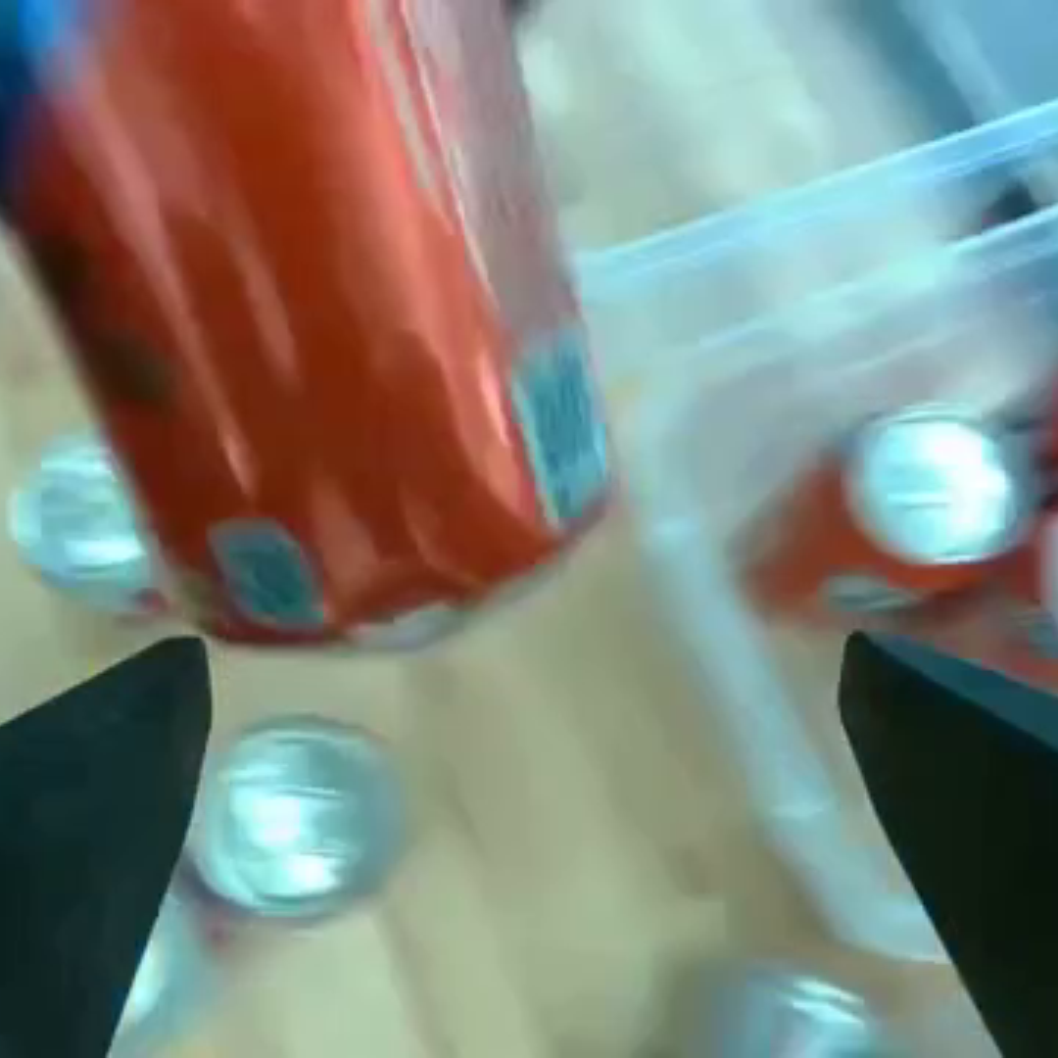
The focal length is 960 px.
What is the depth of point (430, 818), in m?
0.405
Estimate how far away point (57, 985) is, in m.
0.074
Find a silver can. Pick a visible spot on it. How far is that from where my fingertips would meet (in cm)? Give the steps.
Where the fingertips would meet: pixel (554, 689), depth ≈ 10.9 cm
Silver can: pixel (89, 553), depth ≈ 31.1 cm
Ahead = object depth − fingertip depth = 31.1 − 10.9 = 20.2 cm
Right of the fingertips ≈ -13.2 cm
Down from the fingertips ≈ -1.0 cm
Straight-line distance = √(ahead² + right² + down²) = √(20.2² + (-13.2)² + (-1.0)²) = 24.2 cm
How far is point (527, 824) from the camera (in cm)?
40.5
